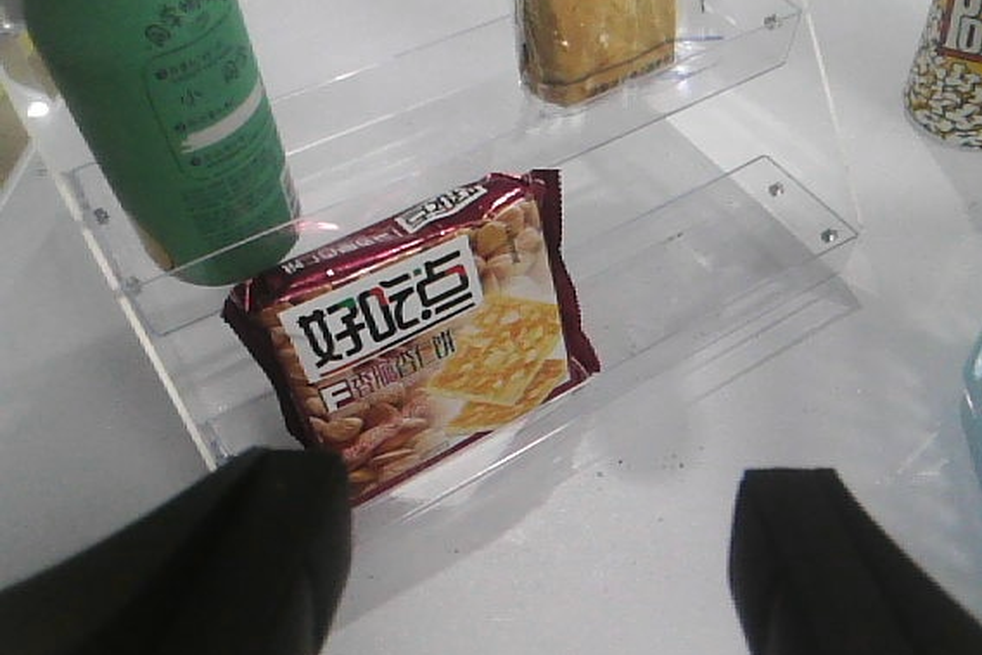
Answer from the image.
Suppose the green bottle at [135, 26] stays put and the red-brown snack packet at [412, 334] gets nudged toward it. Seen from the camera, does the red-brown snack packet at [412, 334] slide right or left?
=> left
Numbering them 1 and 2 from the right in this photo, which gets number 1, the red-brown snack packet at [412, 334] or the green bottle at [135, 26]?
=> the red-brown snack packet
